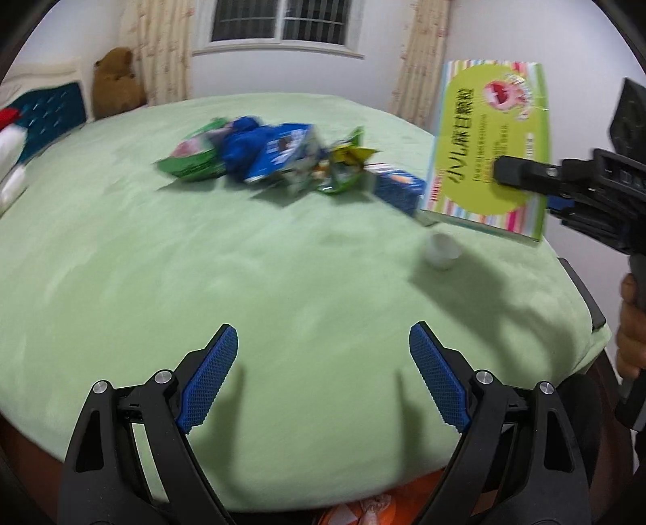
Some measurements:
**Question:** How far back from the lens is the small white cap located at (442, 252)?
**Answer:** around 20 cm

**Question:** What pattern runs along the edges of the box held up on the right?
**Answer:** It has colourful stripes along its edges.

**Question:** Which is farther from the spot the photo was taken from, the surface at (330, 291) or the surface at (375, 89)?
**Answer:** the surface at (375, 89)

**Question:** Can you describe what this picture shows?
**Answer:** A bed with a pale green cover holds a pile of colourful packets and a small white object, while a gripper on the right holds a green box and two blue-padded gripper jaws reach in from the bottom.

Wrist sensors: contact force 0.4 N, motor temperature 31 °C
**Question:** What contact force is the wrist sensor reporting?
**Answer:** 0.4 N

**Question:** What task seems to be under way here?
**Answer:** Someone seems to be using hand-held grippers to pick up and move items on a bed.

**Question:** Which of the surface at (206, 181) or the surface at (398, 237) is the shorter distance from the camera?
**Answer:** the surface at (398, 237)

